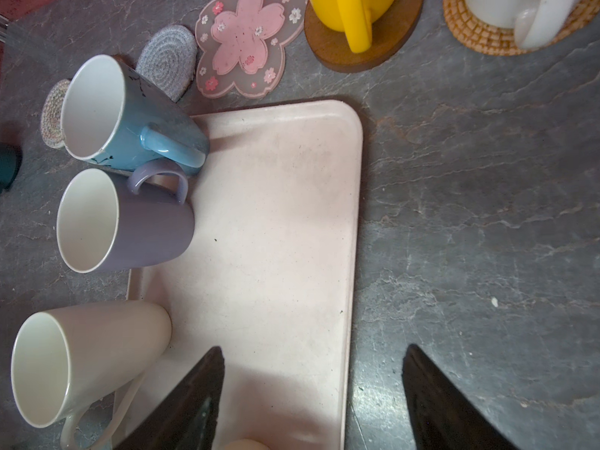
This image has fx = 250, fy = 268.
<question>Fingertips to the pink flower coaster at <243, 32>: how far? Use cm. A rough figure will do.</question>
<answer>approximately 33 centimeters</answer>
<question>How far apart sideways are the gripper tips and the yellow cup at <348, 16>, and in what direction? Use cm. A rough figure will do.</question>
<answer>2 centimeters right</answer>
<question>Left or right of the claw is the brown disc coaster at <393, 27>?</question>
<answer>right</answer>
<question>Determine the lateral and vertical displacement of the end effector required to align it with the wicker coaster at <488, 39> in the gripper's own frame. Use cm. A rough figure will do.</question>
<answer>14 centimeters right, 12 centimeters up</answer>
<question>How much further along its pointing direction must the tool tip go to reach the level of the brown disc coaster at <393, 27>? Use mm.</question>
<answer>approximately 205 millimeters</answer>
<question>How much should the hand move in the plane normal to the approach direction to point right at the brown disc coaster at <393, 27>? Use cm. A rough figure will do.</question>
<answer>7 centimeters right, 13 centimeters up</answer>
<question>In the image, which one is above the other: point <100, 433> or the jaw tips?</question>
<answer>the jaw tips</answer>
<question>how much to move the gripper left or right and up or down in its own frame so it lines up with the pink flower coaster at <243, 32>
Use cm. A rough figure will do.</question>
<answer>8 centimeters left, 14 centimeters up</answer>
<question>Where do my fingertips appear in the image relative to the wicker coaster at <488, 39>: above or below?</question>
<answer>below</answer>
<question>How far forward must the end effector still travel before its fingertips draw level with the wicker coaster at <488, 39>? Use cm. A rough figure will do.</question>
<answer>approximately 18 centimeters</answer>
